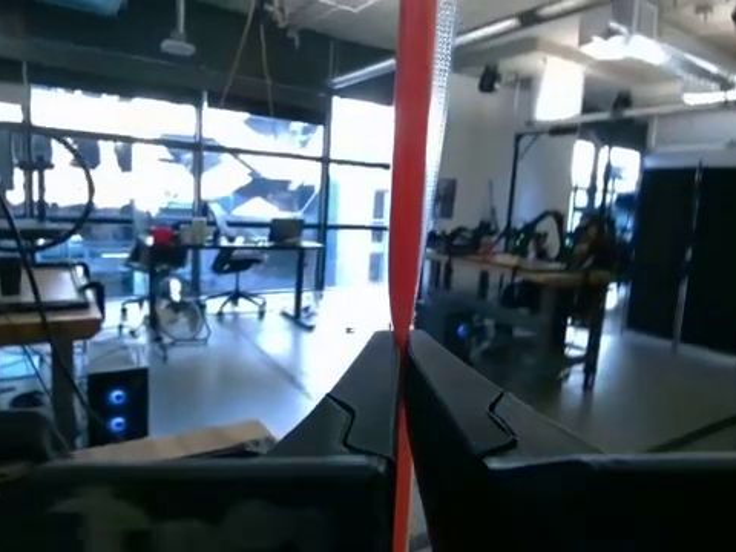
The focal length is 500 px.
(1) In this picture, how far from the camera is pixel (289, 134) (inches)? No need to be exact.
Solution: approx. 197 in
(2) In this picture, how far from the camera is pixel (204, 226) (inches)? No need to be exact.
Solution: approx. 177 in
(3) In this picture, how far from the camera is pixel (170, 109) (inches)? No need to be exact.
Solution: approx. 179 in
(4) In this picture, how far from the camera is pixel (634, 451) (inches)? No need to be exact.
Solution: approx. 111 in
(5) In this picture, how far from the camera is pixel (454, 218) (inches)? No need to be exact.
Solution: approx. 183 in
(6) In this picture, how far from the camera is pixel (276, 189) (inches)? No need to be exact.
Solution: approx. 198 in
